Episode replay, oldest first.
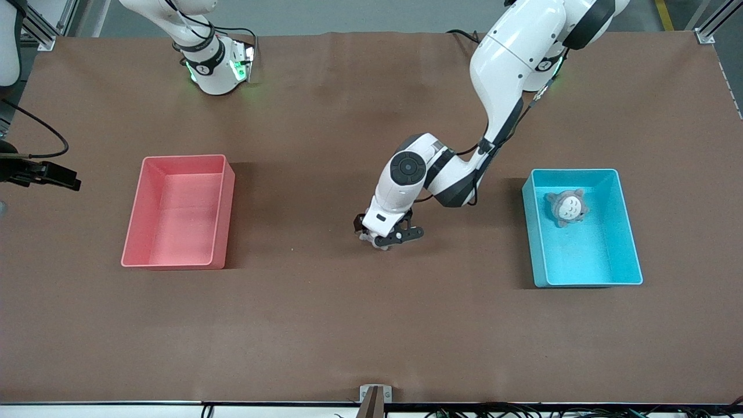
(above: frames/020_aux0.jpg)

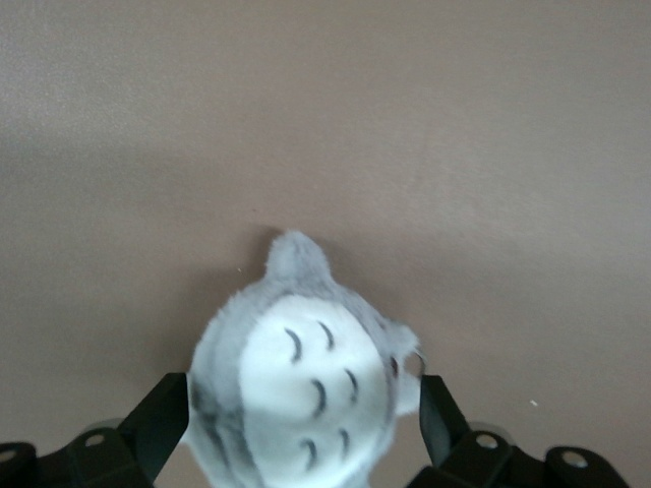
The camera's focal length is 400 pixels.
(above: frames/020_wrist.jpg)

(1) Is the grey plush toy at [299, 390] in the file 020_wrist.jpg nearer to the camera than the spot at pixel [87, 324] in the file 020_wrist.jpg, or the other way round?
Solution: the grey plush toy at [299, 390] in the file 020_wrist.jpg
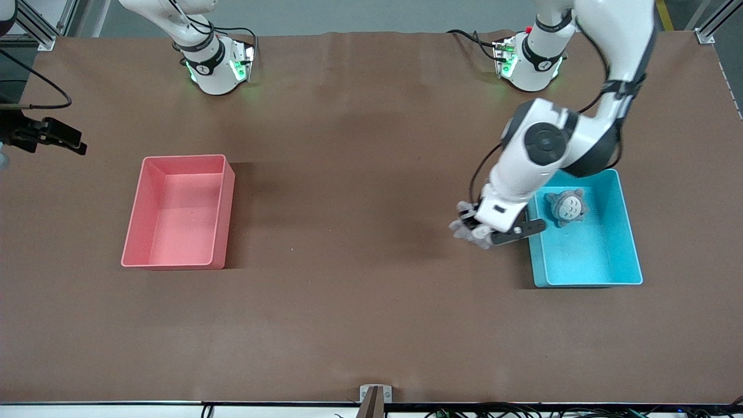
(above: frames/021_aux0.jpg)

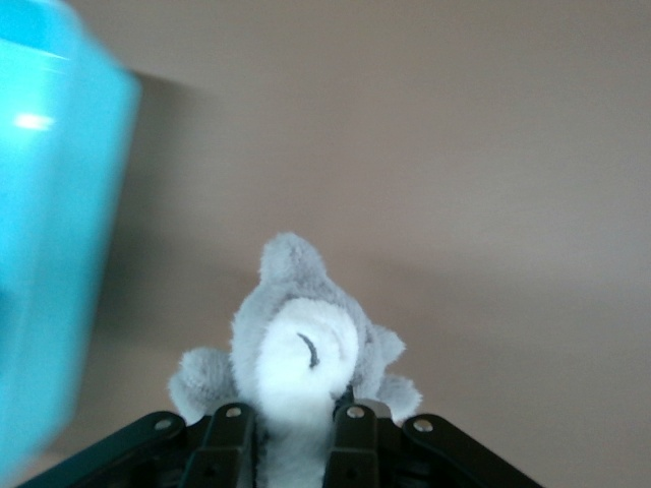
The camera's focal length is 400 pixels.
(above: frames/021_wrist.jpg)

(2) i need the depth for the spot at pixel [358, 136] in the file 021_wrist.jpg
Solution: 317 mm
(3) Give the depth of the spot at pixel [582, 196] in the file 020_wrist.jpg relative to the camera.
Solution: 205 mm
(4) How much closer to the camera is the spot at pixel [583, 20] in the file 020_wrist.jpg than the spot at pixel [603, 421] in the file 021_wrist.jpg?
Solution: 169 mm
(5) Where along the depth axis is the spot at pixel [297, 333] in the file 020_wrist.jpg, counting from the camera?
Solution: 137 mm
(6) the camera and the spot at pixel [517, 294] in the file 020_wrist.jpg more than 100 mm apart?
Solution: yes
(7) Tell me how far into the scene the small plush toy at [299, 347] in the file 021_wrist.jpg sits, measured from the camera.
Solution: 133 mm
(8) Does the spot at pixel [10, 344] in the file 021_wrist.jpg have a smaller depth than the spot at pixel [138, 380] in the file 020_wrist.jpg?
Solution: no
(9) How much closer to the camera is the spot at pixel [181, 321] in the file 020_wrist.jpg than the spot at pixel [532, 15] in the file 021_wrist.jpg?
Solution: 129 mm
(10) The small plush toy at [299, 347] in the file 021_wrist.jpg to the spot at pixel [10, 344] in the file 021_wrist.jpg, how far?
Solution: 202 mm
